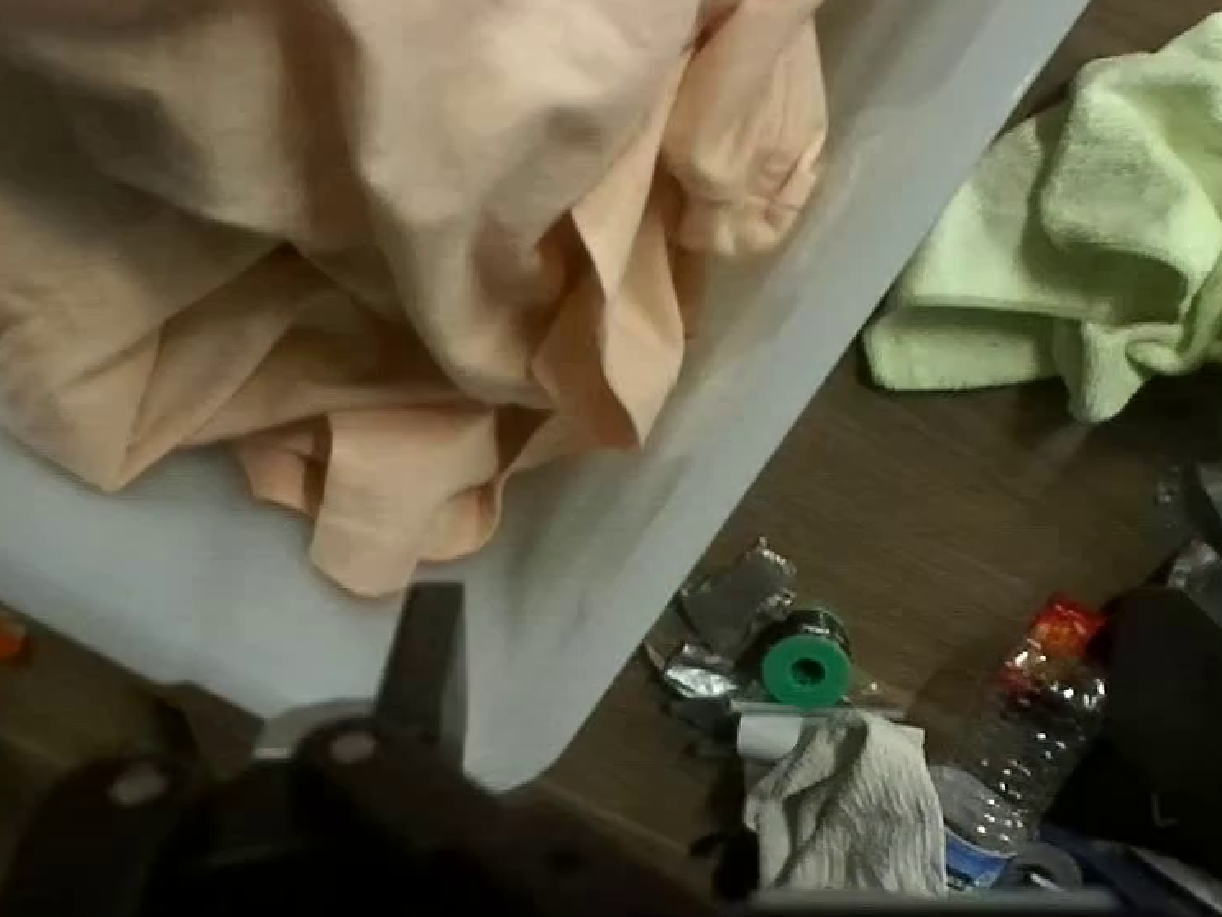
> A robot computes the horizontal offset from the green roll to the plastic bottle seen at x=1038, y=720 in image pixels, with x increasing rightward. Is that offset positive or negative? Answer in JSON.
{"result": "positive"}
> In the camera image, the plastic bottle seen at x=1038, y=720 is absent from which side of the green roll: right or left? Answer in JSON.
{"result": "left"}
